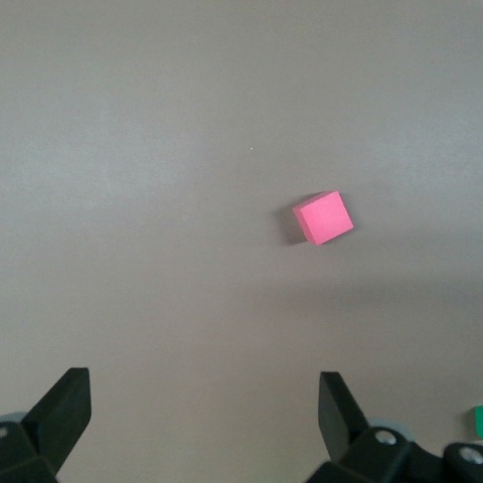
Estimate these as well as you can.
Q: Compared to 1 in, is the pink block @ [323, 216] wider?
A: Yes.
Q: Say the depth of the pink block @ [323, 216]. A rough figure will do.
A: 56 cm.
